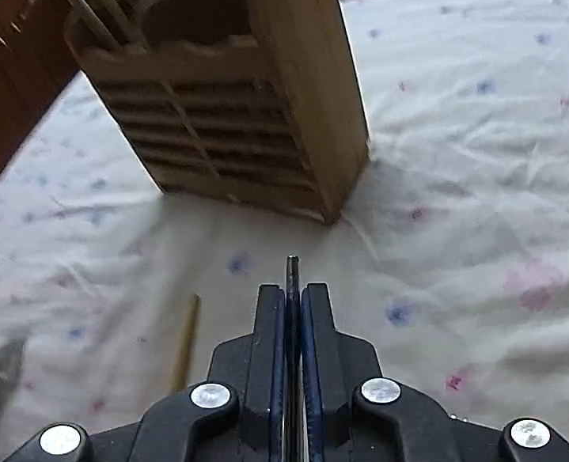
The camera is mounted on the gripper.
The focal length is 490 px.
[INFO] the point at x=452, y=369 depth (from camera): 181 mm
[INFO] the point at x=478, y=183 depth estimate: 235 mm
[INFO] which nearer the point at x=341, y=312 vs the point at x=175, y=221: The point at x=341, y=312
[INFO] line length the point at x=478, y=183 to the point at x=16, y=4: 1280 mm
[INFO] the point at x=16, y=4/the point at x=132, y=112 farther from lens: The point at x=16, y=4
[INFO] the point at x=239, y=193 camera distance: 270 mm
